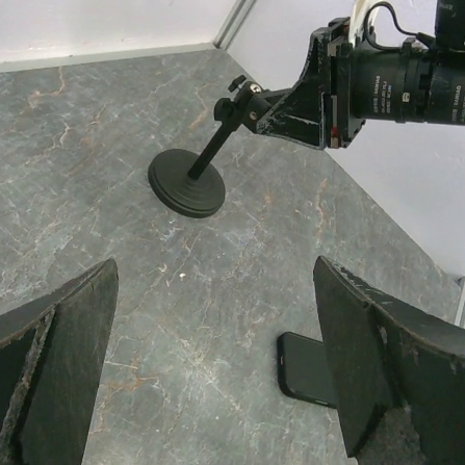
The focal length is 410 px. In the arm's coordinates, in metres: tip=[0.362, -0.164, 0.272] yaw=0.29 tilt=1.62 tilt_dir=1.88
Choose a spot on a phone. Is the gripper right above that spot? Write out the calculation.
Phone: pixel (305, 379)
Where the gripper would land: (72, 441)
Error right in the image ≈ 0.237 m
Error up in the image ≈ 0.089 m
Image right, in the arm's axes = (cos(yaw), sin(yaw)) = (cos(0.29), sin(0.29)) = (0.958, 0.286)
Image up, in the arm's axes = (-sin(yaw), cos(yaw)) = (-0.286, 0.958)
Move = error right × image right + error up × image up = 0.237 × (0.958, 0.286) + 0.089 × (-0.286, 0.958) = (0.202, 0.153) m
New position = tip + move = (0.362, -0.164) + (0.202, 0.153) = (0.564, -0.011) m
Length of the move = √(0.202² + 0.153²) = 0.253 m
Lined up (within 0.02 m)? 0.253 ≥ 0.02, so no
